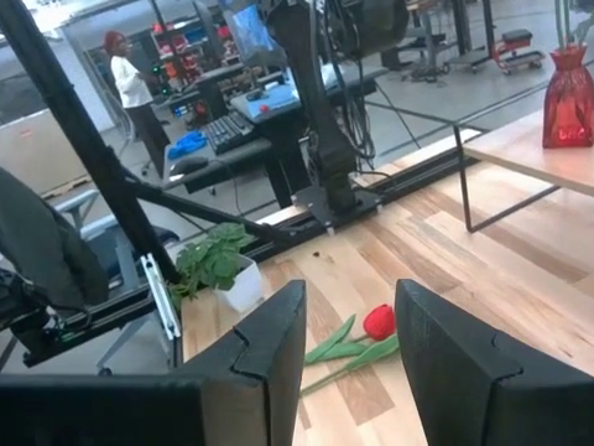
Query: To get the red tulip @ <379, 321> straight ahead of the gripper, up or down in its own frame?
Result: down
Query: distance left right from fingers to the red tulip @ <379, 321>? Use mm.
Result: right: 71 mm
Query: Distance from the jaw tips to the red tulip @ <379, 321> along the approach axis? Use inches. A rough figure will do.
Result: 13 in
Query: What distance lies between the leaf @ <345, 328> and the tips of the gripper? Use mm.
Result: 449 mm
